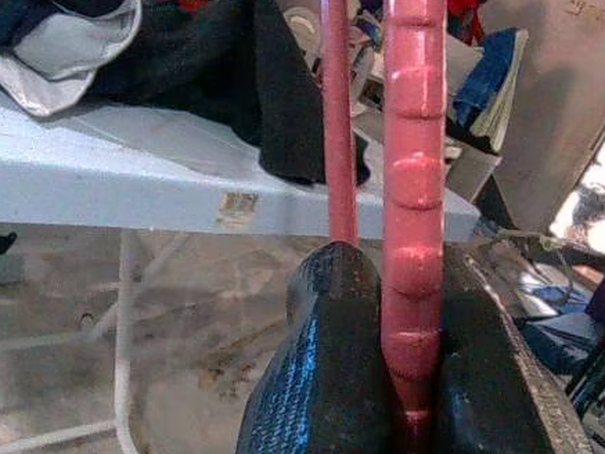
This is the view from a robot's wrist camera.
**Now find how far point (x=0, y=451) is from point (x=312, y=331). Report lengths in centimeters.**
102 cm

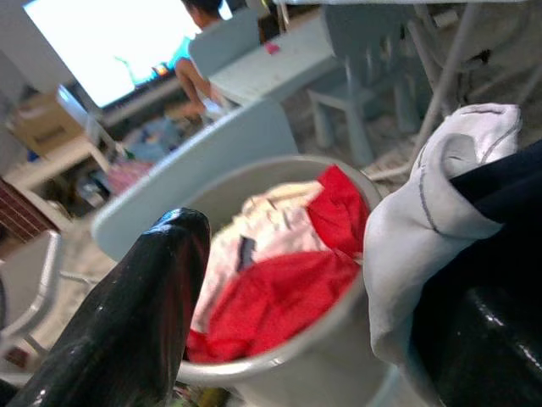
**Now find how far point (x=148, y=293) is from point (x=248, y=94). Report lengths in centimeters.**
119 cm

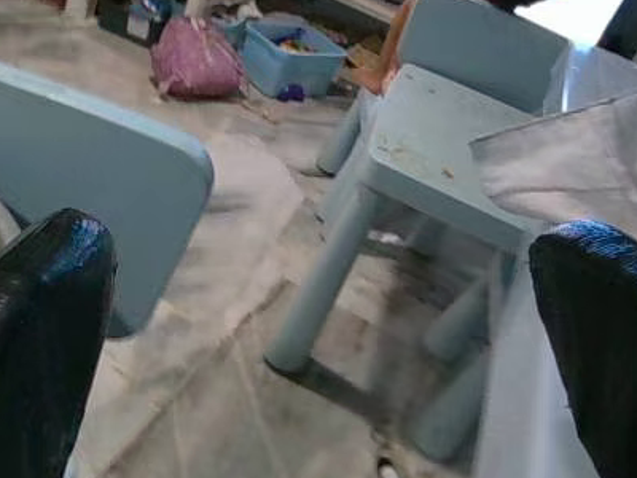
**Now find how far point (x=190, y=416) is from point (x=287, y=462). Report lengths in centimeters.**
18 cm

